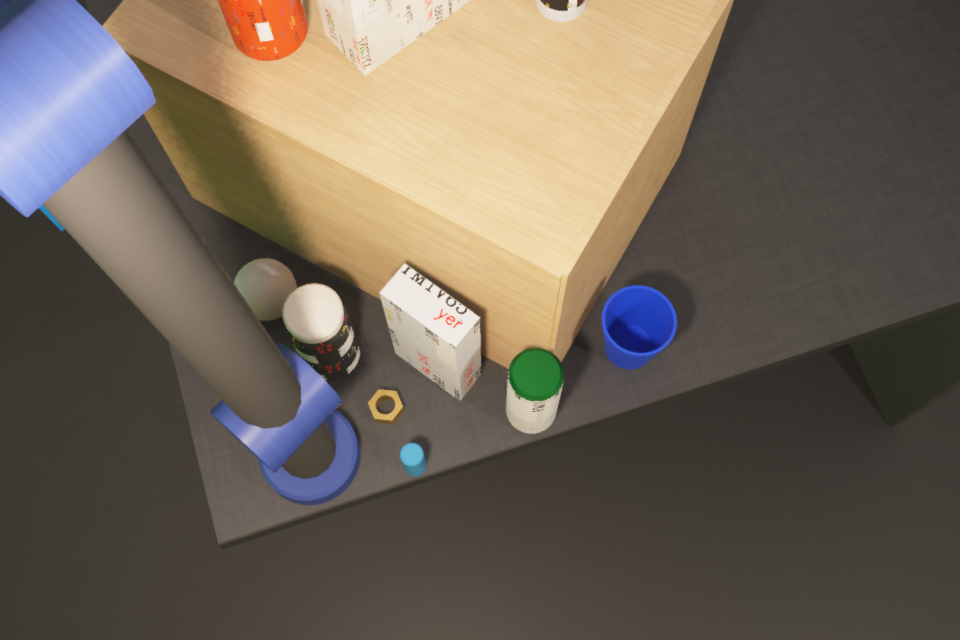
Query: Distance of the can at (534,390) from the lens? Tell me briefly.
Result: Estimated at 39.1 in.
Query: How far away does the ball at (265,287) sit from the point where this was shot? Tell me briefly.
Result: 43.5 in or so.
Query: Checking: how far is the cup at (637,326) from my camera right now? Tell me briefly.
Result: About 45.3 in from the camera.
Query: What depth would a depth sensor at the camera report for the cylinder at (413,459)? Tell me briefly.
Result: Approximately 41.4 in.
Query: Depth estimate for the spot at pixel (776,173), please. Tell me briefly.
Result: I'd say 47.9 in.
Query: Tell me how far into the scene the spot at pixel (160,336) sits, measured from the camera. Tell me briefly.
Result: Its depth is about 79.7 in.
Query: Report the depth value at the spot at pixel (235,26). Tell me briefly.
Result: That's 34.2 in.
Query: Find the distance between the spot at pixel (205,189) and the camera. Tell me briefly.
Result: The camera is 45.5 in from the spot at pixel (205,189).
